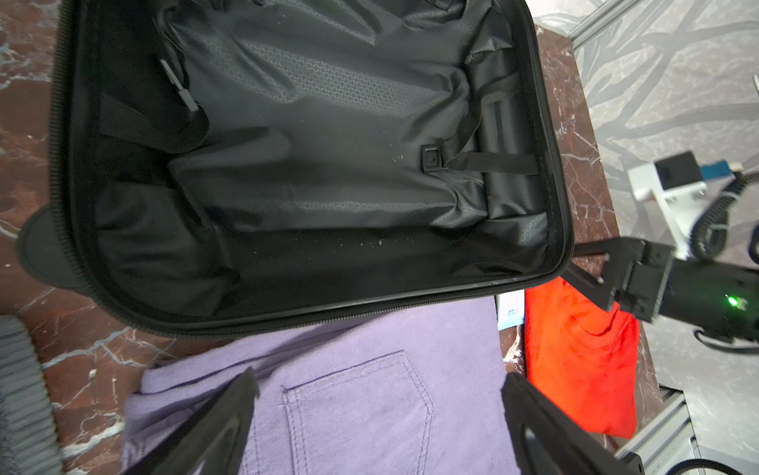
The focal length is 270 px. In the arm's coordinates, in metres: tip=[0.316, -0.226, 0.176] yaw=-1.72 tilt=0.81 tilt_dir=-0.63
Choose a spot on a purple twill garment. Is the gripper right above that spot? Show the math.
Purple twill garment: at (380, 398)
Spot straight below the gripper: (297, 341)
Offset right in the picture ≈ 0.074 m
Offset up in the picture ≈ -0.050 m
Picture right, in the arm's axes = (cos(yaw), sin(yaw)) = (cos(-1.72), sin(-1.72)) = (-0.149, -0.989)
Picture up, in the arm's axes = (-sin(yaw), cos(yaw)) = (0.989, -0.149)
Move = offset right × picture right + offset up × picture up = 0.074 × (-0.149, -0.989) + (-0.050) × (0.989, -0.149) = (-0.060, -0.066) m
Target = tip + move = (0.316, -0.226) + (-0.060, -0.066) = (0.256, -0.292) m
Distance to move = √((-0.060)² + (-0.066)²) = 0.089 m
Lined up (within 0.02 m)? 0.089 ≥ 0.02, so no
